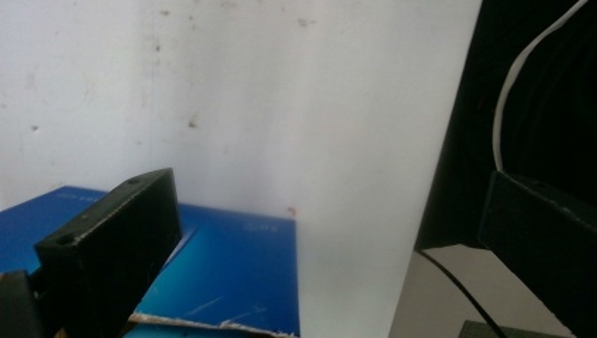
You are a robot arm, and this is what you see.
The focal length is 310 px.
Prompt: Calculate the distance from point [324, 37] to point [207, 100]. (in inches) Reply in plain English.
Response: Taking depth into account, point [324, 37] and point [207, 100] are 5.0 inches apart.

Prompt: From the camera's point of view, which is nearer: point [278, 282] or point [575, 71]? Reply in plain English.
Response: Looking at point [278, 282] and point [575, 71], the camera sits closer to point [278, 282].

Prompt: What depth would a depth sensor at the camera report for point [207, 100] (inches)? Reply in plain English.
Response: As far as I can tell, point [207, 100] is 11.7 inches from the camera.

